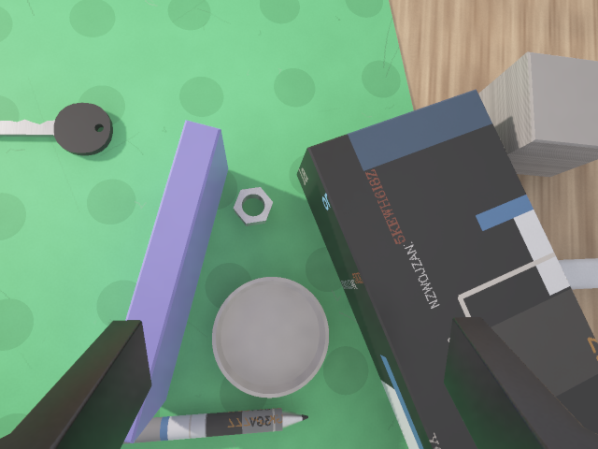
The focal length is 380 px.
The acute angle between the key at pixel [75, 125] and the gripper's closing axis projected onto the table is 8°.
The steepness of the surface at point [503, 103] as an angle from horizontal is 90°.
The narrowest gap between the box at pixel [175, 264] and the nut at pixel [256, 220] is 0.8 centimeters.
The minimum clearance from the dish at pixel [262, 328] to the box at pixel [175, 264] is 1.2 centimeters.
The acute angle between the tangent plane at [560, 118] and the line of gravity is 90°.
